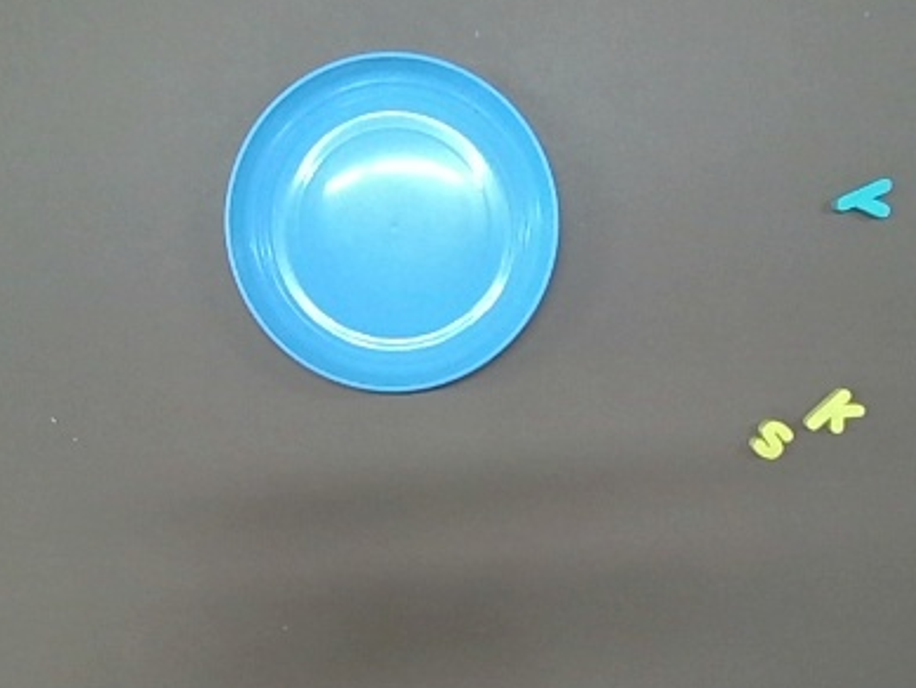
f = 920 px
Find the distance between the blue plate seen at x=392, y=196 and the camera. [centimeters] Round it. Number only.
56
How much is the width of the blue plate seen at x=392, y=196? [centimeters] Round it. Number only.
20
